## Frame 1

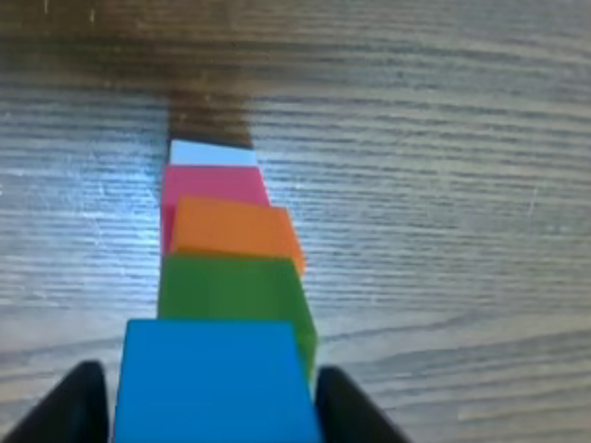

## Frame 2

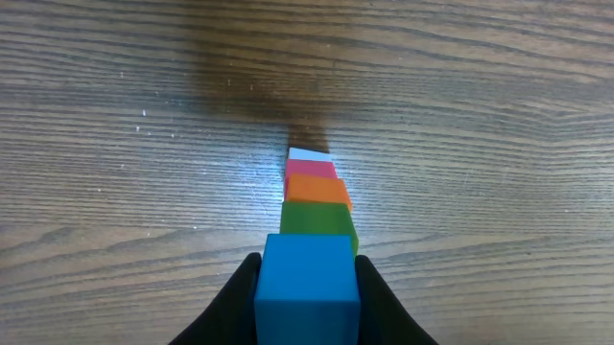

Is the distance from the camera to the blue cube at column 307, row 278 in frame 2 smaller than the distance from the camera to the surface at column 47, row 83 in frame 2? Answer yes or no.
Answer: Yes
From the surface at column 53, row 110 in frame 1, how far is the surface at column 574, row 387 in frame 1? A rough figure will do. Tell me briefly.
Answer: Around 21 cm, point to point.
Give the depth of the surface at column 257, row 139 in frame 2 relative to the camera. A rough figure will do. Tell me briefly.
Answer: Depth: 19 cm.
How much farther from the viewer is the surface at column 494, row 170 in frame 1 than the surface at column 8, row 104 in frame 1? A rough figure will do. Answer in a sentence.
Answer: It's 4 cm deeper.
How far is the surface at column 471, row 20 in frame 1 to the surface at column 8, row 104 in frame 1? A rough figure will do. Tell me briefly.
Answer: Estimated: 14 cm.
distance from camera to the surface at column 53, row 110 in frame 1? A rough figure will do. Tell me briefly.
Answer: Roughly 18 cm.
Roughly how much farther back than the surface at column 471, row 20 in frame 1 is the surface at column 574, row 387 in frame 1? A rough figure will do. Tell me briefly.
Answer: Around 6 cm, I think.
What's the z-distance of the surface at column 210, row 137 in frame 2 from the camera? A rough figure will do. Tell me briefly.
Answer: Approximately 19 cm.
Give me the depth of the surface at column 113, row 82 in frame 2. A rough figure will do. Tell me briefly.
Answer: About 18 cm.
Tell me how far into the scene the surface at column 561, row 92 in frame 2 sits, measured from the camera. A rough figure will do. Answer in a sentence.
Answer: Its depth is about 19 cm.
